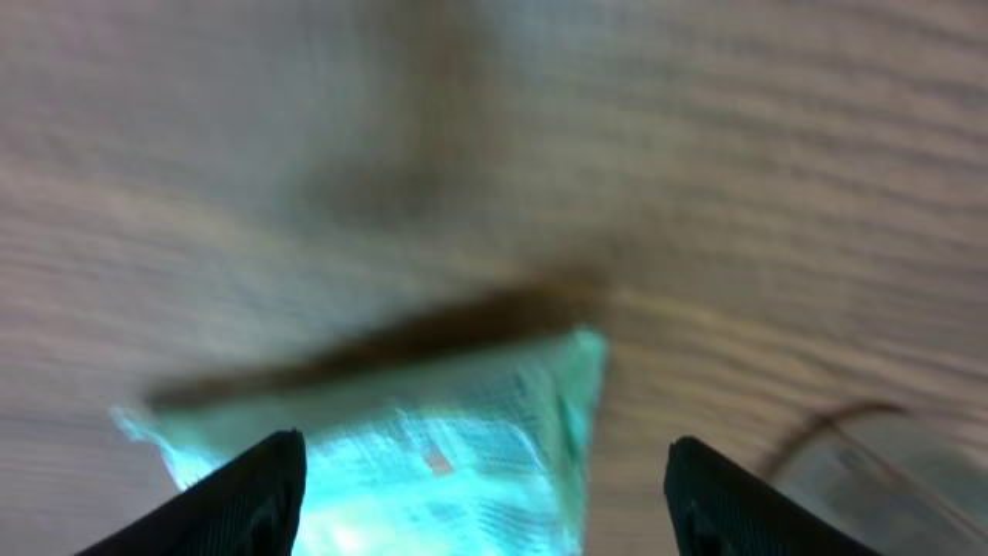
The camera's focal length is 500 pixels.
the green packet camera distance (inches): 6
the green packet side relative to gripper (left/right): left
